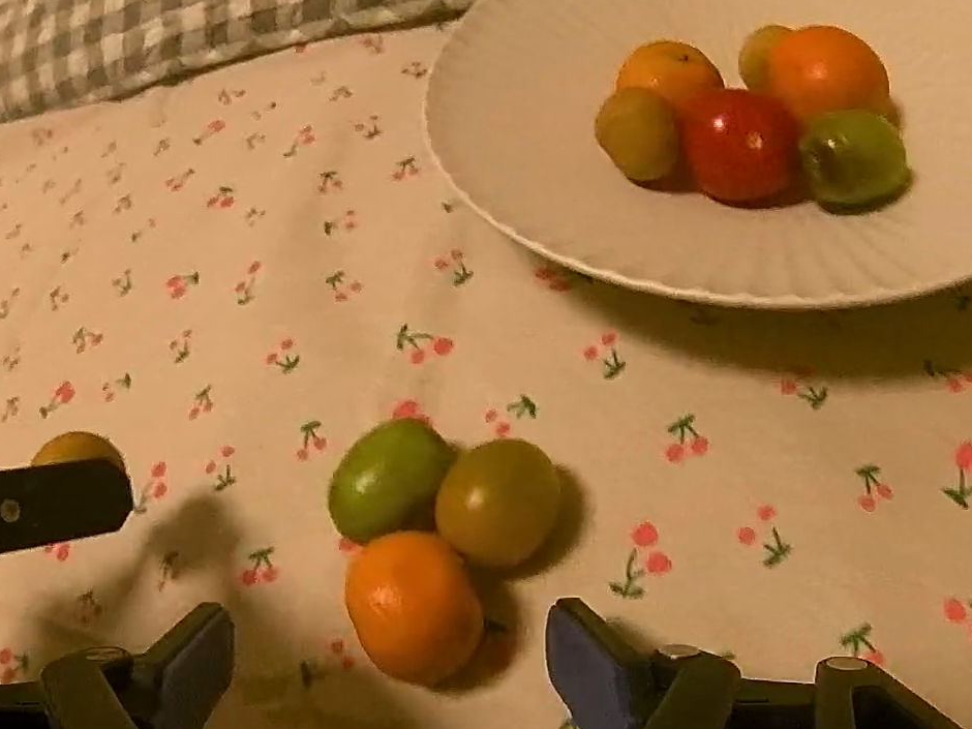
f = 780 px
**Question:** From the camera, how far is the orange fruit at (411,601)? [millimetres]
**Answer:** 159 millimetres

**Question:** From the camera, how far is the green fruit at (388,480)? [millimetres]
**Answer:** 185 millimetres

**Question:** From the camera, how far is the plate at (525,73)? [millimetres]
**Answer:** 244 millimetres

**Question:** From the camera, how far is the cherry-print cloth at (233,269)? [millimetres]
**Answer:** 278 millimetres

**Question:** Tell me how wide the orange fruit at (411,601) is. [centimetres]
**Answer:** 2.7 centimetres

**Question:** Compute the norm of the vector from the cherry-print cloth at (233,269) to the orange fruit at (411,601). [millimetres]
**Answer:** 165 millimetres

